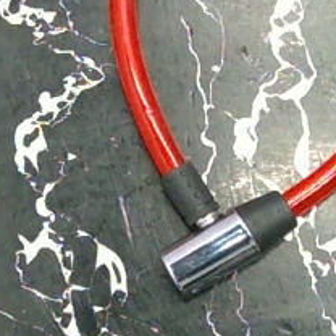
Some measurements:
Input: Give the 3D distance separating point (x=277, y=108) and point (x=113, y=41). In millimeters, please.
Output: 86 millimeters
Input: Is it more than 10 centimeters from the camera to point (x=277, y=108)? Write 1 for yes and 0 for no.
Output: 1
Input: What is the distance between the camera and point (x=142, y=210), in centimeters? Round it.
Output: 33 centimeters
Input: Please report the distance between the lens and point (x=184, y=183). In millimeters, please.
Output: 319 millimeters
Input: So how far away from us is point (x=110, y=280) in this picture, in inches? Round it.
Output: 13 inches
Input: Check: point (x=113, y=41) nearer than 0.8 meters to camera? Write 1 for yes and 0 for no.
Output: 1
